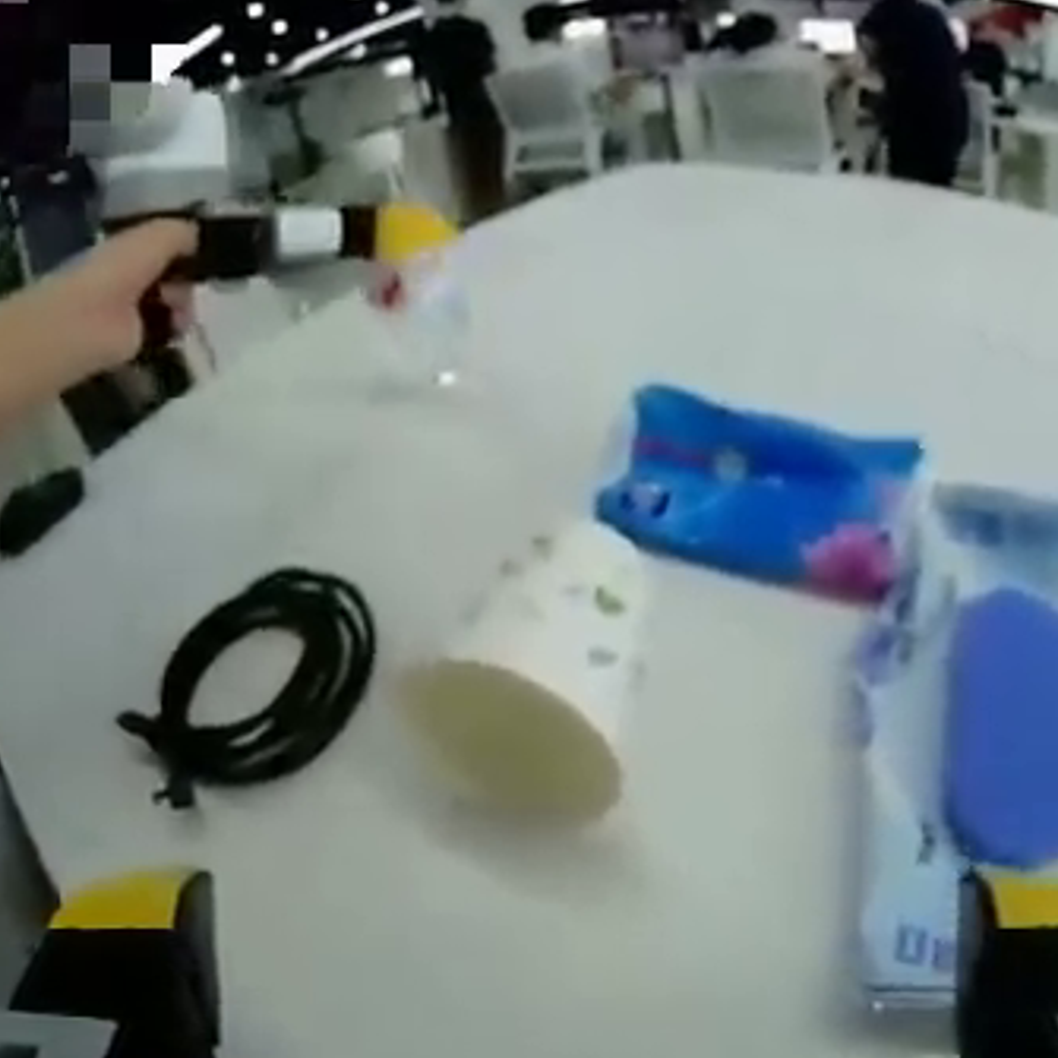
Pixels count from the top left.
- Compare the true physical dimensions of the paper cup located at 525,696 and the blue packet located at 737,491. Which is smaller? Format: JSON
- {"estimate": "paper cup"}
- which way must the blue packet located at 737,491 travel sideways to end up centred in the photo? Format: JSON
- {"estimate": "left"}
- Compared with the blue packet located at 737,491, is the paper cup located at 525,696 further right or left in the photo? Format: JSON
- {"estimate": "left"}
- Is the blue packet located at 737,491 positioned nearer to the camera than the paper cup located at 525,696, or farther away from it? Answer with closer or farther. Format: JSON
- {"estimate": "farther"}
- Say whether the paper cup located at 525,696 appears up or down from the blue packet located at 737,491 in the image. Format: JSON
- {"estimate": "down"}
